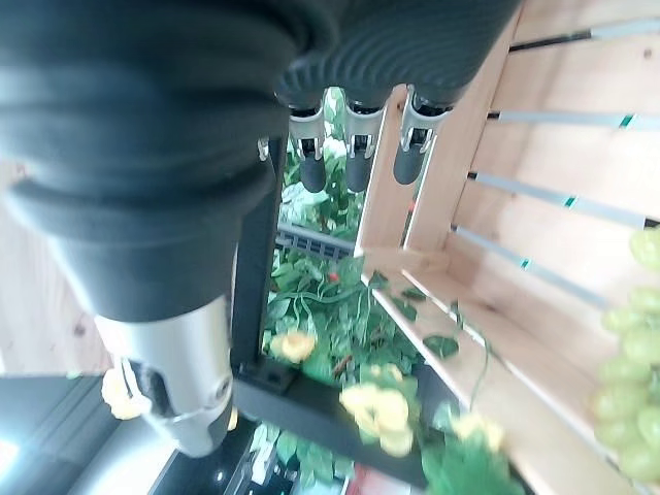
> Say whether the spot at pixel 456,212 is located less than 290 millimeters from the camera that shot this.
no
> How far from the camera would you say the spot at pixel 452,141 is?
approx. 36.9 centimeters
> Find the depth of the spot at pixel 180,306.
approx. 6.2 centimeters
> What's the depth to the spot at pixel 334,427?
approx. 19.3 centimeters
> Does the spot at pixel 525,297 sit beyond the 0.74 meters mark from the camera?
no
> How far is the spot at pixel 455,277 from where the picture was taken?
approx. 41.8 centimeters
